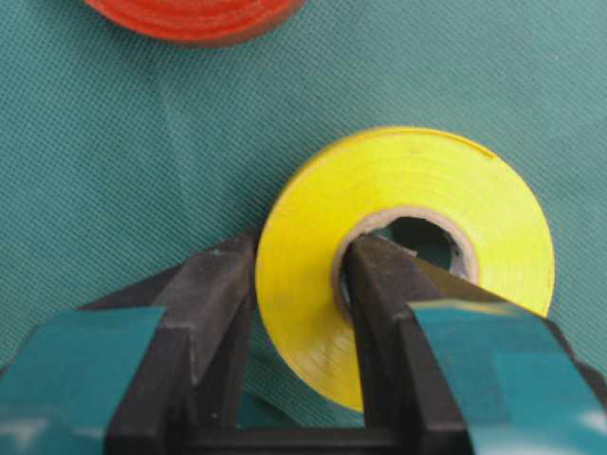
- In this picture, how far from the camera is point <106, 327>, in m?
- Approximately 0.084 m
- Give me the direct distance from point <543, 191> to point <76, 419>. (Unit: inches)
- Approximately 5.4 in
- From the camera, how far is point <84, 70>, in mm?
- Approximately 154 mm
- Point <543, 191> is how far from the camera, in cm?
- Approximately 16.3 cm
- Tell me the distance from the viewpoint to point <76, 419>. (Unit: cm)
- Approximately 6.4 cm
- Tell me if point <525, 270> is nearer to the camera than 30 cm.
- Yes
